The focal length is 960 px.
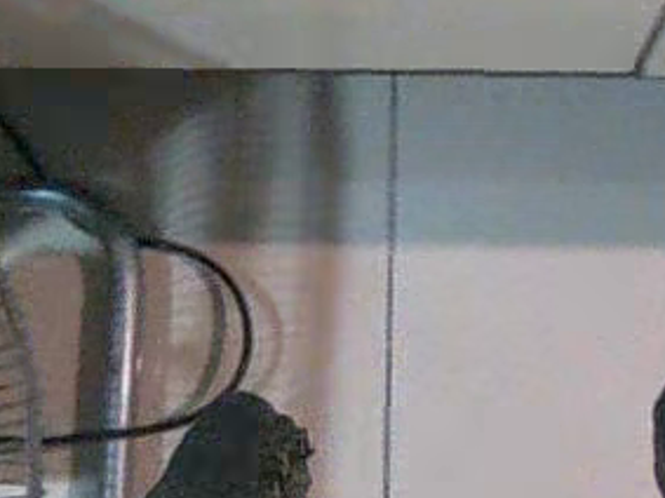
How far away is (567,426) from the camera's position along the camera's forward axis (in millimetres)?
602

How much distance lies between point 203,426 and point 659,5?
48.4cm

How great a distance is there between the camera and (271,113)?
26.39 inches

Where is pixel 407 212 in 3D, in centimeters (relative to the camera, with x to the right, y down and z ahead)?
(5.1, -2.3, 64.5)

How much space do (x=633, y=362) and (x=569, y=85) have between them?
0.632ft

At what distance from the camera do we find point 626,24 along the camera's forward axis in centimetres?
54.4

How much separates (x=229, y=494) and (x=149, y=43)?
559mm

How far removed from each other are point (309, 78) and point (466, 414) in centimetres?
25.2

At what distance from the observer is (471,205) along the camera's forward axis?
25.27 inches

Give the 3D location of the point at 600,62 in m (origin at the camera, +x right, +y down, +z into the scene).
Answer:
(0.171, -0.118, 0.613)

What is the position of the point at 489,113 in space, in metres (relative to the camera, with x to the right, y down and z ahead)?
(0.107, -0.090, 0.654)

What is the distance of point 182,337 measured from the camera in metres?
0.638

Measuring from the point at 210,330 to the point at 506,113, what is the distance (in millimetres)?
247

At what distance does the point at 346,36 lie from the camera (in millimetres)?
583

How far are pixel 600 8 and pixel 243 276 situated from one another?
0.926 ft

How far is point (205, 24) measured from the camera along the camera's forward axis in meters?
0.575

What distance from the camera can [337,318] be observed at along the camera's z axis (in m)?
0.634

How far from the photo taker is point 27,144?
67.7 centimetres
